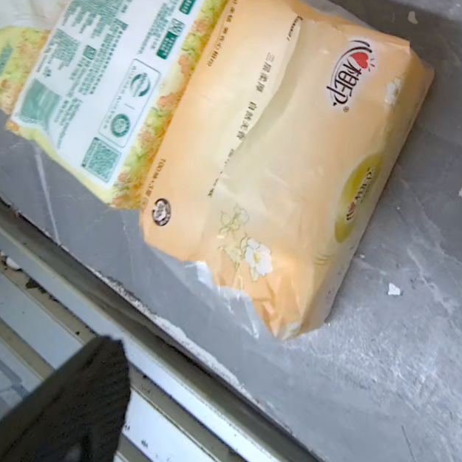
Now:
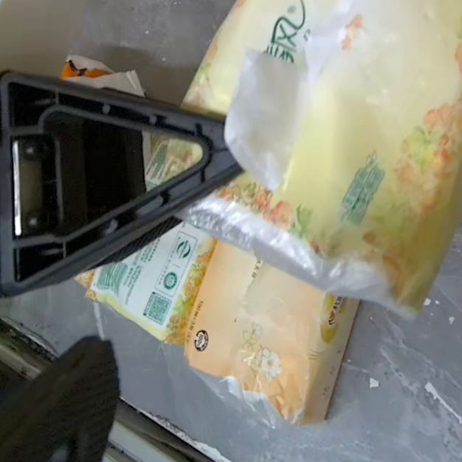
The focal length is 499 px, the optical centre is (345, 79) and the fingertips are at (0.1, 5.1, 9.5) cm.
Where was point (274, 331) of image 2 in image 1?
[266, 219]
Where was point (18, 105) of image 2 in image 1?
out of view
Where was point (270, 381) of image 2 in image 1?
[255, 279]
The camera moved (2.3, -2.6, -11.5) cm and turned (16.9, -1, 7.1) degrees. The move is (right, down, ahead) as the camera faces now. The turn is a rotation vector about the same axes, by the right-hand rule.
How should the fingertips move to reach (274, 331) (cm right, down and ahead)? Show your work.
Same point in image 1: (266, 219)
Lens distortion: small, but non-square pixels can throw off triangulation
Depth by eye ≈ 29.0 cm
Right of the camera ≈ -4.1 cm
Down from the camera ≈ 13.7 cm
Offset = (right, down, depth) − fingertips = (-4.1, 13.7, 29.0) − (0.1, 5.1, 9.5) = (-4.2, 8.6, 19.5) cm
Between the fingers? no
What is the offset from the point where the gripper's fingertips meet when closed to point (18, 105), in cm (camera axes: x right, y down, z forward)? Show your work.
Same point in image 1: out of view, so can't triangulate
Depth by eye ≈ 16.1 cm
Right of the camera = (x − centre x) × depth ÷ focal length = (18 − 345) × 16.1 ÷ 499 = -10.6 cm
Down from the camera = (y − centre y) × depth ÷ focal length = (105 − 79) × 16.1 ÷ 499 = 0.8 cm
Offset = (right, down, depth) − fingertips = (-10.6, 0.8, 16.1) − (0.1, 5.1, 9.5) = (-10.7, -4.3, 6.6) cm
Between the fingers? no
